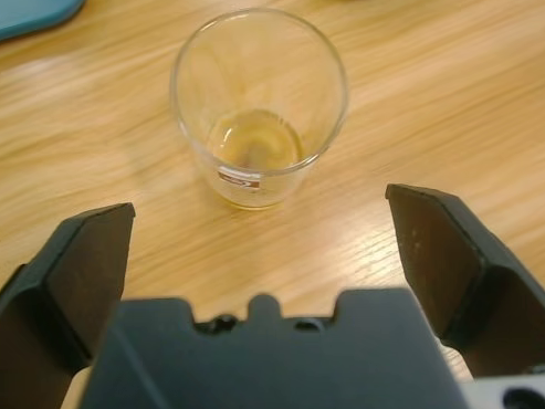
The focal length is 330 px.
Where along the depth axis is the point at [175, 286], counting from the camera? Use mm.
192 millimeters

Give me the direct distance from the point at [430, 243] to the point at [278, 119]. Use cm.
14.3 centimeters

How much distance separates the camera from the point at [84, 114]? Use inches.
8.3 inches

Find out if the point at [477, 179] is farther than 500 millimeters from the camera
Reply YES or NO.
NO

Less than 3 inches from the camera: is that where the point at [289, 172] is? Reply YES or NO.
NO

